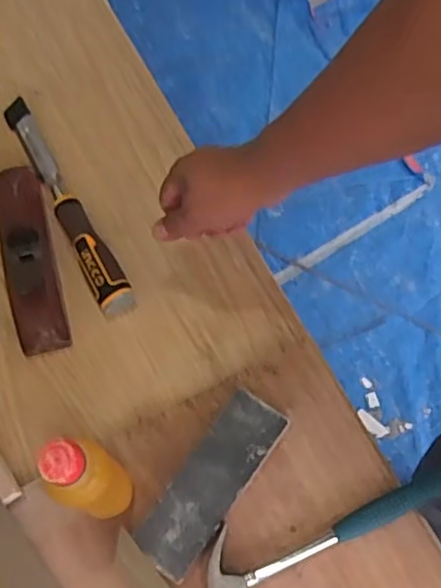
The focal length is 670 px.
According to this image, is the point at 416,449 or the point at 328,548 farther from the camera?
the point at 416,449

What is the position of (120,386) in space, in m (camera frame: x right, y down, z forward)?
(-0.099, 0.092, 0.658)

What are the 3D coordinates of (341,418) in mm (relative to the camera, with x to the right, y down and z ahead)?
(115, 120, 631)

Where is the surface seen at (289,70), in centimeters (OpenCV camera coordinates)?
(14.8, -47.8, 149.8)

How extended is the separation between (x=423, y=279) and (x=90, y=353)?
2.853 ft

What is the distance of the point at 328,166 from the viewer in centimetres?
48.7

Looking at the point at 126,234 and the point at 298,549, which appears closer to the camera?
the point at 298,549

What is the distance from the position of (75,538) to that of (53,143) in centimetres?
41.6

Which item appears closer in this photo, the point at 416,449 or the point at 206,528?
the point at 206,528

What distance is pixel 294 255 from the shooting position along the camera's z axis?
1.368 metres

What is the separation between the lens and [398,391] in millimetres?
1255

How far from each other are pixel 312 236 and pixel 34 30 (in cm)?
71.9

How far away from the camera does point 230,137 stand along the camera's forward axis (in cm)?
142.8

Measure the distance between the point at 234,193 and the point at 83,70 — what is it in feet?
1.118

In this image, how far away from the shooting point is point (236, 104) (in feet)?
4.786

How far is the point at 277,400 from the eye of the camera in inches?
25.14

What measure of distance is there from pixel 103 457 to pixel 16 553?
0.542 ft

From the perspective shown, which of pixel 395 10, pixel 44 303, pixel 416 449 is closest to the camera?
pixel 395 10

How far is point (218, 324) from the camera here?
0.680m

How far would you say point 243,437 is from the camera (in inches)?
23.84

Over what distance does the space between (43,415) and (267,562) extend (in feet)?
0.824

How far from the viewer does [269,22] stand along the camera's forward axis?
5.066 ft

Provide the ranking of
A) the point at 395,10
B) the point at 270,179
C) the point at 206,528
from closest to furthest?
1. the point at 395,10
2. the point at 270,179
3. the point at 206,528
